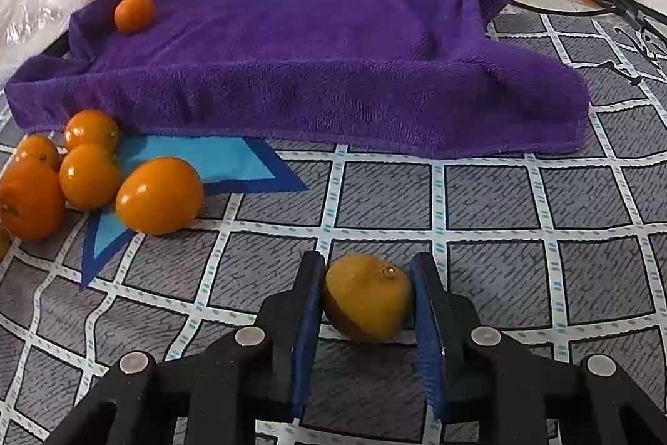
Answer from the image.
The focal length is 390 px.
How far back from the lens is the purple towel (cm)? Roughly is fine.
24 cm
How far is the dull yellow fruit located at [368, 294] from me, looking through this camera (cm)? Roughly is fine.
9 cm
